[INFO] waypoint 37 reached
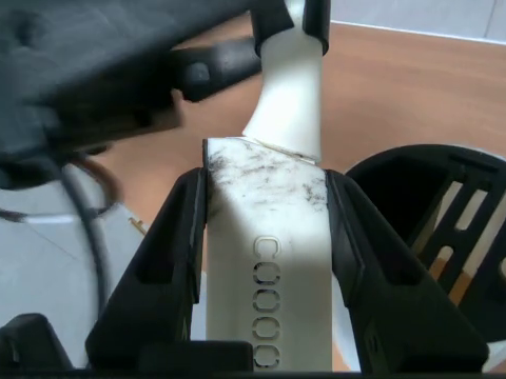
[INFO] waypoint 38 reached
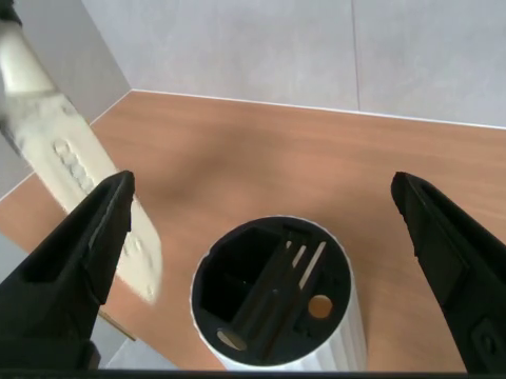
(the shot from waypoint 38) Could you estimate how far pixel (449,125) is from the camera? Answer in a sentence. The camera is 65.4 centimeters from pixel (449,125).
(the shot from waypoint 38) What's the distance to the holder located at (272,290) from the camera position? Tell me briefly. Roughly 30.7 centimeters from the viewpoint.
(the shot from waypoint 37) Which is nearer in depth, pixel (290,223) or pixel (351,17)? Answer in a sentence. The closer one is pixel (290,223).
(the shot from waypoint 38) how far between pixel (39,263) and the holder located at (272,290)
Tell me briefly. About 25.0 centimeters.
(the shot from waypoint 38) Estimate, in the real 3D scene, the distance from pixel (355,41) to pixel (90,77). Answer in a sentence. I get 79.0 centimeters.
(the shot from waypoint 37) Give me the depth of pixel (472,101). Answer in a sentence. It's roughly 56.9 centimeters from the lens.
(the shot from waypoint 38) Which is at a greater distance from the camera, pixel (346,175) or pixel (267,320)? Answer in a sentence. Pixel (346,175) is further away.
